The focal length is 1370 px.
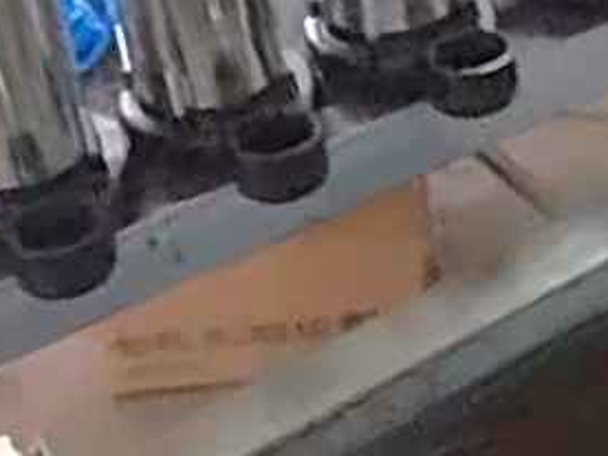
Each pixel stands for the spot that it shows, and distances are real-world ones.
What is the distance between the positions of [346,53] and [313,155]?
0.456 feet

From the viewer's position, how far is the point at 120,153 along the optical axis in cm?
83.5

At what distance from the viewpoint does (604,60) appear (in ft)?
3.037

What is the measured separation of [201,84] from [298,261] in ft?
3.033

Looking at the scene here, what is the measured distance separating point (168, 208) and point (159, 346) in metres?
1.015

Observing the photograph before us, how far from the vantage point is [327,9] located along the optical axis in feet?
2.958

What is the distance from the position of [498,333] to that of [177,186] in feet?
0.698

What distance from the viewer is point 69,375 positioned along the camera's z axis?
179.7cm

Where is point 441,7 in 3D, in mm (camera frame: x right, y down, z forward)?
(89, -142, 879)

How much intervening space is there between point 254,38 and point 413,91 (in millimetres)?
105

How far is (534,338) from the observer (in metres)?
0.737

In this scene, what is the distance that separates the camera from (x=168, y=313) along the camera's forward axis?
177.3 cm

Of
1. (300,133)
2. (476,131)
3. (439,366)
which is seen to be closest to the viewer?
(439,366)

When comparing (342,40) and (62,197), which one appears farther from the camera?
(342,40)

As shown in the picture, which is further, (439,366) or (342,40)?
(342,40)

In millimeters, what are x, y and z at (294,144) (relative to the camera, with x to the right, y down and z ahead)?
(-6, -48, 790)

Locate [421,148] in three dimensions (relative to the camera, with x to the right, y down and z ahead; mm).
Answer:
(77, -52, 892)

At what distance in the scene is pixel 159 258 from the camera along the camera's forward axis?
0.816 m

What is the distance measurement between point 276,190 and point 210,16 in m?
0.115

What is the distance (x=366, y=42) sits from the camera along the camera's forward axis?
881 millimetres

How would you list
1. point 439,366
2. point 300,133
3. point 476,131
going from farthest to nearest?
1. point 476,131
2. point 300,133
3. point 439,366

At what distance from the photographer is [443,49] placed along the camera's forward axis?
853 mm
